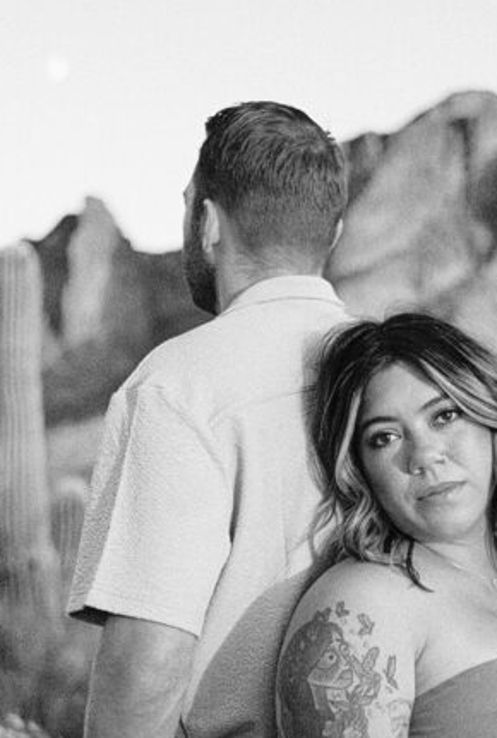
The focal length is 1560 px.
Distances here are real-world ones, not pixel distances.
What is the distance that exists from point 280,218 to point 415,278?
9063 millimetres

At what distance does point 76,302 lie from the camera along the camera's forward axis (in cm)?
1291

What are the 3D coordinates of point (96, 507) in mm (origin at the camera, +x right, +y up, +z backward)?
(-191, -175, -1968)

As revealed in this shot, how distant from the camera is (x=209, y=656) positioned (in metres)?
1.95

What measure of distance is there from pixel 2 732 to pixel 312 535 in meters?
2.36

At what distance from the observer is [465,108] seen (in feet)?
38.2

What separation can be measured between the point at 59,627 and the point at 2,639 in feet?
1.04

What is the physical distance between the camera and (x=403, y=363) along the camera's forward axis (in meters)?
1.92

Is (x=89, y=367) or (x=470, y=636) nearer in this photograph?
(x=470, y=636)

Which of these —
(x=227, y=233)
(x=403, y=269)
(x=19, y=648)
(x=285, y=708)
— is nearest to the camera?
(x=285, y=708)

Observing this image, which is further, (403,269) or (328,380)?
(403,269)

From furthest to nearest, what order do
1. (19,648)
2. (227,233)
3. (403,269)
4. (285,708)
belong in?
(403,269), (19,648), (227,233), (285,708)

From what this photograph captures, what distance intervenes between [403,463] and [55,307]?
1142 centimetres

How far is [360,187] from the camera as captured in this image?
11.5m

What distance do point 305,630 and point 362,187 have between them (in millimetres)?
9933

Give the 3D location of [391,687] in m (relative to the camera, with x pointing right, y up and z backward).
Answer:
(0.16, -0.36, -1.72)

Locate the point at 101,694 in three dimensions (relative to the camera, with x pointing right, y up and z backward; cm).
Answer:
(-18, -40, -190)

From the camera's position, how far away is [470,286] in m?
10.9

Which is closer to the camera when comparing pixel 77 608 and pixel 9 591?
pixel 77 608

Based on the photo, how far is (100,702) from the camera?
1.90 metres

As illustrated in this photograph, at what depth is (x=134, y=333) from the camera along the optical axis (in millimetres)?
12482

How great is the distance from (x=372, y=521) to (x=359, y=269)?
9169mm

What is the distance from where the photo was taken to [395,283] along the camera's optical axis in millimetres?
10988
